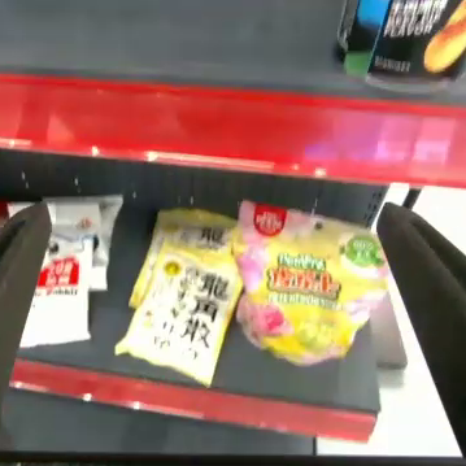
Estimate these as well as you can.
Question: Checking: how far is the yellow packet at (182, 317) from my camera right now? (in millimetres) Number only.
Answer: 583

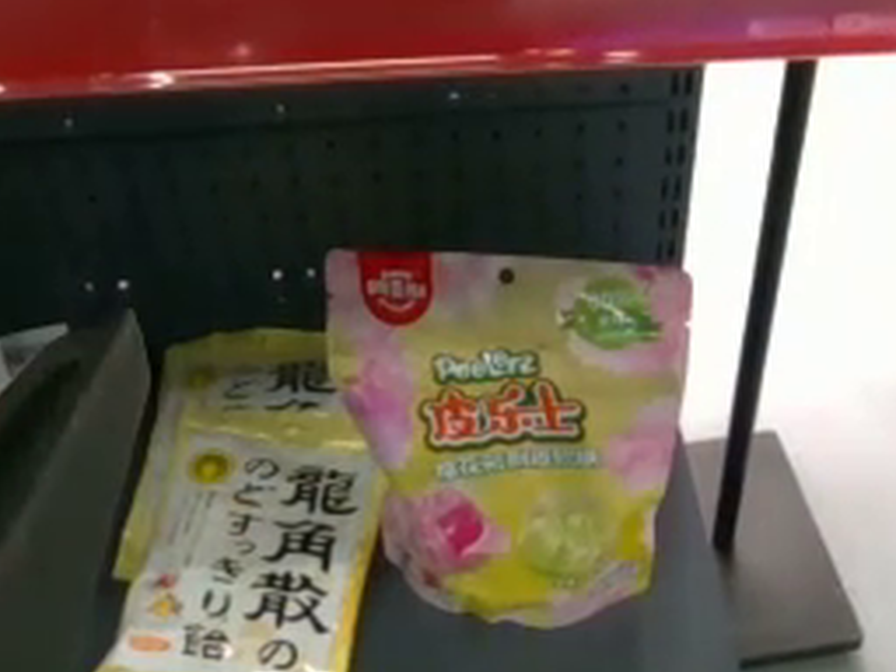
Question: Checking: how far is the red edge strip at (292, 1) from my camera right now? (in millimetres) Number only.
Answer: 281

